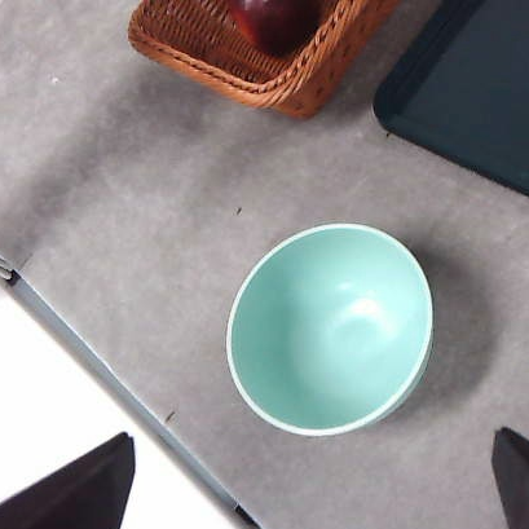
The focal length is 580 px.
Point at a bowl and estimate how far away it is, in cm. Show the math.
Pixel: (331, 326)
Edge pixels: (329, 225), (329, 433)
Span in pixels = 433 − 225 = 208 px
Real span ≈ 12.3 cm
Distance from the camera = focal length × real span ÷ span in pixels = 580 × 12.3 ÷ 208 = 34.3 cm
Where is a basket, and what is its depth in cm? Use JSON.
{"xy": [193, 38], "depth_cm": 49.4}
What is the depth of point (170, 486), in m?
0.381
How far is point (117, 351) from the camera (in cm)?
43.5
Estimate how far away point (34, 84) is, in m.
0.597
